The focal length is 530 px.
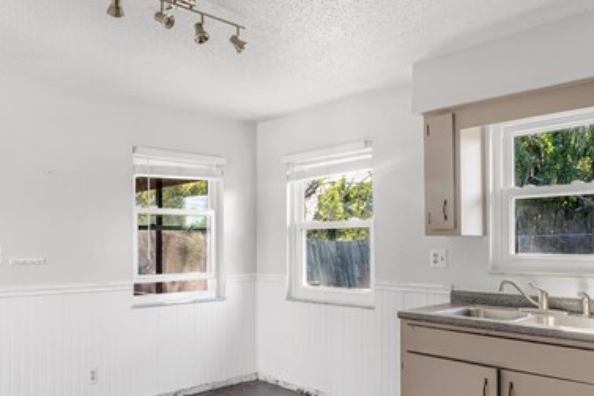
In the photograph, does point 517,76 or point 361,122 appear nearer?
point 517,76

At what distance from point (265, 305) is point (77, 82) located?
256cm

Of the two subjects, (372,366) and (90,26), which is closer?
(90,26)

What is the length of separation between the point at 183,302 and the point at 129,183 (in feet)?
3.67

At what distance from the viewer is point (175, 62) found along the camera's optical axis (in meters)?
3.42

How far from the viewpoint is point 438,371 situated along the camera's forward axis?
3050 mm

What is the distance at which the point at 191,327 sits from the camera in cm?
446

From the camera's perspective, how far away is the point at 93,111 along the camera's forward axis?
13.1 ft

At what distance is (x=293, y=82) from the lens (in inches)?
155

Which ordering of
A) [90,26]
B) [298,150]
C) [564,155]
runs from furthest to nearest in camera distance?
1. [298,150]
2. [564,155]
3. [90,26]

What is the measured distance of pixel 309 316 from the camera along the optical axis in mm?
4591

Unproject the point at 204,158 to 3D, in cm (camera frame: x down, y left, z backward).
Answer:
(-35, 84, -472)

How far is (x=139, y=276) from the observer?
4.22 metres

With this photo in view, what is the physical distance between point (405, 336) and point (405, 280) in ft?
2.55

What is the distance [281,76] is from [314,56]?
17.2 inches

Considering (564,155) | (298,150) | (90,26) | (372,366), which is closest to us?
(90,26)

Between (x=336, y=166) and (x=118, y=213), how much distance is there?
6.02 ft

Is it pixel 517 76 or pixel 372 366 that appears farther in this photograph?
pixel 372 366

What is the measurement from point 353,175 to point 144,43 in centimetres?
209

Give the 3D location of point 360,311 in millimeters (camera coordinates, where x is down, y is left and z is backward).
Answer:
(912, -493, -4225)

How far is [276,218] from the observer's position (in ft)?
16.3

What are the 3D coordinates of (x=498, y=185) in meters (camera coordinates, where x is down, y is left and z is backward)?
(-0.07, -1.30, -3.63)

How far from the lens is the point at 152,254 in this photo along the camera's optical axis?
4.36 meters
